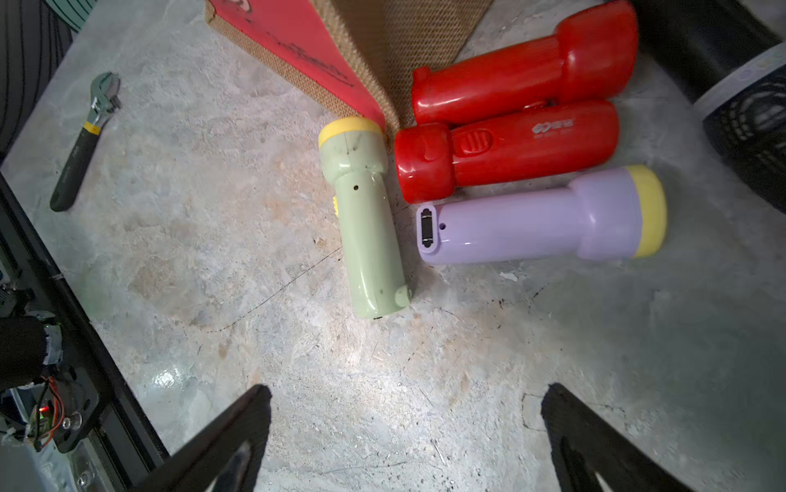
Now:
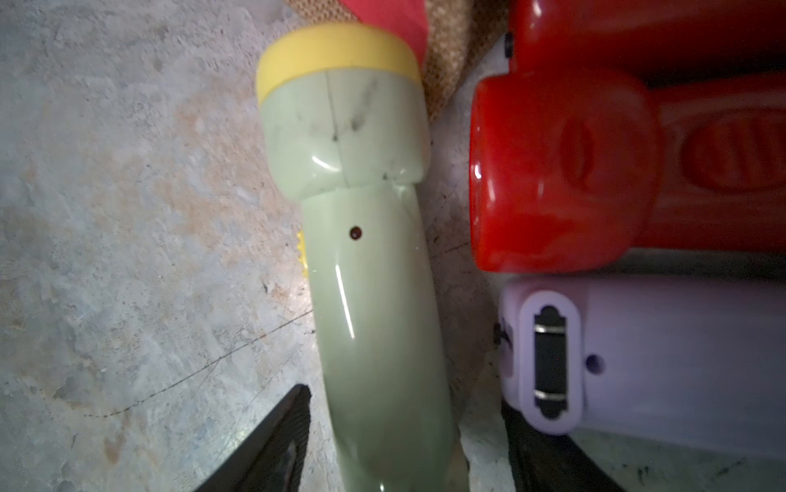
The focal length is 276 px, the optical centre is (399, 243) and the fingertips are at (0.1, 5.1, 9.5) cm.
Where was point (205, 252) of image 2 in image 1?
[283, 227]
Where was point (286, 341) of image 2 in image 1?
[325, 267]
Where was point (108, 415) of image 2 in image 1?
[222, 329]
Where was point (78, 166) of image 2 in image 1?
[216, 193]
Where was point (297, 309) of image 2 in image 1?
[331, 249]
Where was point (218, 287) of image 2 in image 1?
[289, 244]
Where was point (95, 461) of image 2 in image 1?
[212, 359]
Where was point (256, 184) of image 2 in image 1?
[310, 190]
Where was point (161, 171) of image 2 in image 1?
[261, 190]
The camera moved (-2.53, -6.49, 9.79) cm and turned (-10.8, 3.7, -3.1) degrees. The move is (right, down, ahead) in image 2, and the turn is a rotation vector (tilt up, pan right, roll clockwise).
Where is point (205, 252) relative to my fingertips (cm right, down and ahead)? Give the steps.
Match in image 1: (283, 227)
Lens distortion: small
Without the rotation = (283, 227) rotated by (10.8, -3.7, 3.1) degrees = (260, 165)
Parallax in y = 165 − 252 = -87 px
Pixels from centre = 165 − 243 = -78 px
Depth = (focal length × move down − pixels from centre × move ahead) / parallax = (276 × (-6.49) − (-78) × 9.79) / (-87) = (-1791.24 − (-763.62)) / (-87) = -1027.62 / (-87) = 11.8 cm
Right of the camera = (x − centre x) × depth / focal length = (205 − 399) × 11.8 / 276 = -8.3 cm
Down from the camera = (y − centre y) × depth / focal length = (252 − 243) × 11.8 / 276 = 0.4 cm
Offset = (right, down, depth) − fingertips = (-8.3, 0.4, 11.8) − (0.1, 5.1, 9.5) = (-8.4, -4.7, 2.3) cm
Would the fingertips close on that exact spot? no
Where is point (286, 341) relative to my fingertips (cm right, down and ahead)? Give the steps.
Match in image 1: (325, 267)
Lens distortion: small
Without the rotation = (325, 267) rotated by (10.8, -3.7, 3.1) degrees = (305, 210)
Parallax in y = 210 − 341 = -131 px
Pixels from centre = 210 − 243 = -33 px
Depth = (focal length × move down − pixels from centre × move ahead) / parallax = (276 × (-6.49) − (-33) × 9.79) / (-131) = (-1791.24 − (-323.07)) / (-131) = -1468.17 / (-131) = 11.2 cm
Right of the camera ≈ -4.6 cm
Down from the camera ≈ 3.7 cm
Offset = (right, down, depth) − fingertips = (-4.6, 3.7, 11.2) − (0.1, 5.1, 9.5) = (-4.7, -1.4, 1.7) cm
Would the fingertips close on that exact spot? no
